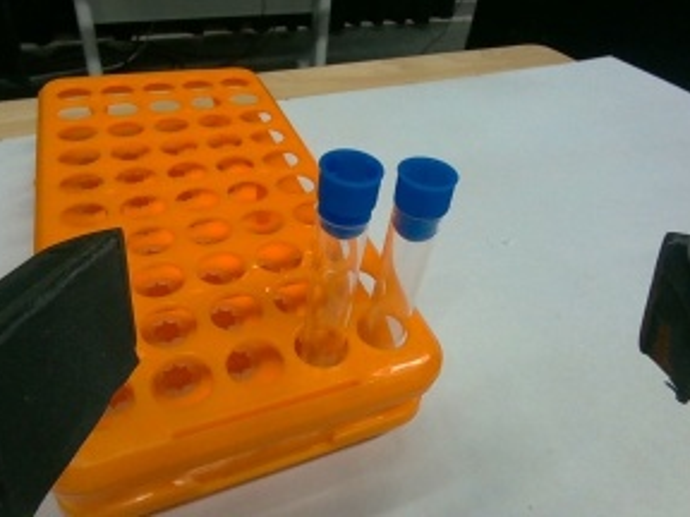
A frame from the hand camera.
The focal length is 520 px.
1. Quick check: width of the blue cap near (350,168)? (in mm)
around 14 mm
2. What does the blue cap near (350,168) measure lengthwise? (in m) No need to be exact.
around 0.02 m
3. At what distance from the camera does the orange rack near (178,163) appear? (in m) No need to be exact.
around 0.24 m
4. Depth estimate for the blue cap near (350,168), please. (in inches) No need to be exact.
around 5 in
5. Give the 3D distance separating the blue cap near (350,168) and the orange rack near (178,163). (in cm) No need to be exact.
around 14 cm
